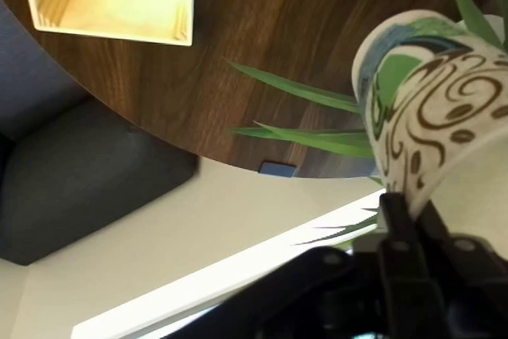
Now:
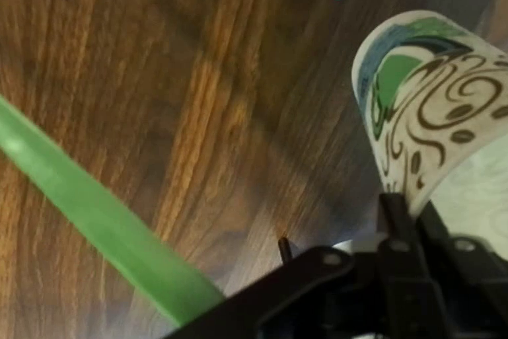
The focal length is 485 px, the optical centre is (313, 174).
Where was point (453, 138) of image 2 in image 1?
moved
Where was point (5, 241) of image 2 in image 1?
[277, 0]
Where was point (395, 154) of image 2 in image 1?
moved
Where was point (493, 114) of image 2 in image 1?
moved
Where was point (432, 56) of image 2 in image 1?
moved
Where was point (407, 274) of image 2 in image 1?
on the gripper
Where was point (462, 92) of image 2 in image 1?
moved
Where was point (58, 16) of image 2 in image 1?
out of view
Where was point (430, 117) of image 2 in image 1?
moved
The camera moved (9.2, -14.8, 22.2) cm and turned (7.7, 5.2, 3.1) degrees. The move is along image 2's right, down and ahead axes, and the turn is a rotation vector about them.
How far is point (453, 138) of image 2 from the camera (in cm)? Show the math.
Same point in image 1: it moved, so can't triangulate
Estimated depth ≈ 14.8 cm
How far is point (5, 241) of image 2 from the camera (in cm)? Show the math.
Same point in image 1: (277, 0)
Lens distortion: small
With the camera's turn undone = (277, 0) rotated by (-7.7, -5.2, -3.1) degrees = (227, 72)
Shift in x = 227 - 5 = 222 px
Pixels from centre = 227 - 313 = -86 px
Depth = (focal length · move right - pixels from centre · move ahead) / shift = (485 · 9.2 - (-86) · 22.2) / 222 = (4462 - (-1909.2)) / 222 = 6371.2 / 222 = 28.7 cm
